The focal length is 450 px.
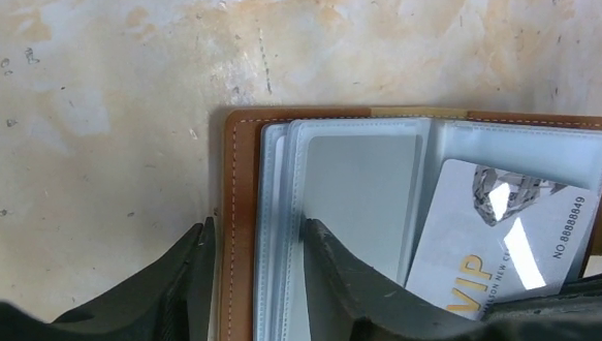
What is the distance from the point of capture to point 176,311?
7.7 centimetres

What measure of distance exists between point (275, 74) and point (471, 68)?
0.295 feet

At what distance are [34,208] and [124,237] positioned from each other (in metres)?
0.028

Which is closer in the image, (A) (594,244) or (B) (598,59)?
(A) (594,244)

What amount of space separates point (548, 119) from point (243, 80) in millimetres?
130

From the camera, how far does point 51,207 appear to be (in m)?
0.126

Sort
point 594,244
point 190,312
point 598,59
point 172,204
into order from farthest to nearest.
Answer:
point 598,59, point 594,244, point 172,204, point 190,312

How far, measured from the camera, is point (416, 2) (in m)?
0.172

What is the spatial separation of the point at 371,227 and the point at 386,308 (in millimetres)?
96

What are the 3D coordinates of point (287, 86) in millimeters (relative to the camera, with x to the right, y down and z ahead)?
(-5, -29, 154)

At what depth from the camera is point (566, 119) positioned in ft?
0.647

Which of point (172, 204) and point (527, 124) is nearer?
point (172, 204)

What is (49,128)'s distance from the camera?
12.1 centimetres

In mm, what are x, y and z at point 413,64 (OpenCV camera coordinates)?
(43, -41, 178)

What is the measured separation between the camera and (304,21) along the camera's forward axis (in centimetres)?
15.2

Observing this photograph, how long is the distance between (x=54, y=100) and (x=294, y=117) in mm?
76

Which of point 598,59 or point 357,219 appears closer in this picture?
point 357,219

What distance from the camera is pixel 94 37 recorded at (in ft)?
0.399

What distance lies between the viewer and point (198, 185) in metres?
0.146

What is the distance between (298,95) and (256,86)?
0.054ft

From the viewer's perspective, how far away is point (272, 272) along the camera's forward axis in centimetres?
15.5

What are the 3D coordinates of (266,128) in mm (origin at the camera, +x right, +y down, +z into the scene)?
(-11, -13, 144)

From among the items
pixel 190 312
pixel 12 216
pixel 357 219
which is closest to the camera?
pixel 190 312
